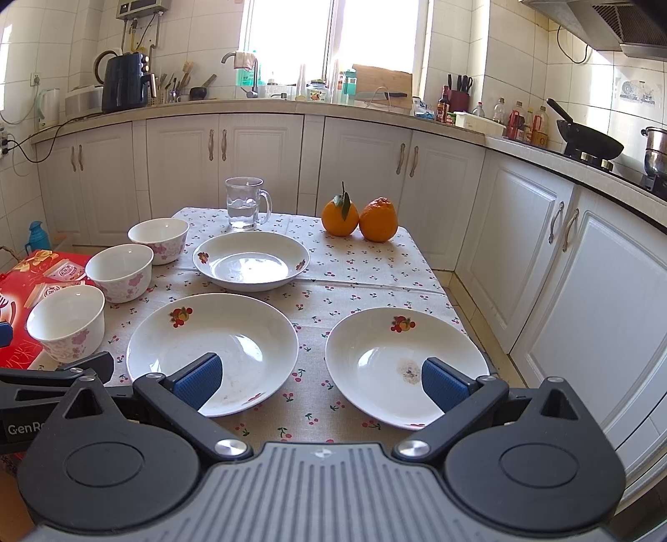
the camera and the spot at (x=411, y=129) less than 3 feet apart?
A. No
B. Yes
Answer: A. No
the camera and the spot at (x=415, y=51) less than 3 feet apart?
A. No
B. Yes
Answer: A. No
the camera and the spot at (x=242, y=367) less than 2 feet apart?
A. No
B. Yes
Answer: B. Yes
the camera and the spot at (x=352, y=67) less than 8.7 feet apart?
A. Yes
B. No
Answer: A. Yes
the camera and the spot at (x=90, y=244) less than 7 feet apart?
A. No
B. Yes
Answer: B. Yes
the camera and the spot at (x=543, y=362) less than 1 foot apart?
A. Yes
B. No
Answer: B. No
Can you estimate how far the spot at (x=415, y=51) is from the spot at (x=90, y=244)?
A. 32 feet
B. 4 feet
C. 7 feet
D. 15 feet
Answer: C. 7 feet
